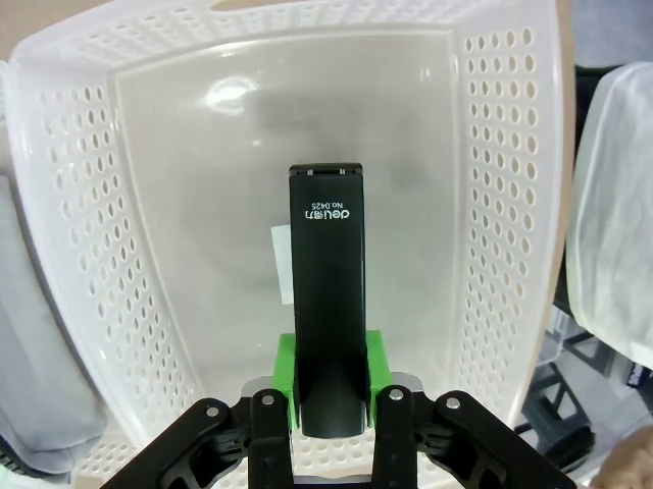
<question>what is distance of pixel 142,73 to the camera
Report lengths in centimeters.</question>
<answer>15.7 cm</answer>
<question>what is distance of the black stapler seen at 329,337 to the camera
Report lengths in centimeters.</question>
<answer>13.4 cm</answer>
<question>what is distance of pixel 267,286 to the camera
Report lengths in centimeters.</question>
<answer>21.1 cm</answer>
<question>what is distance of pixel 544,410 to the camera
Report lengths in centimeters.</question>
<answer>146.3 cm</answer>
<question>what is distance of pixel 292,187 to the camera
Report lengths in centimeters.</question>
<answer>12.4 cm</answer>
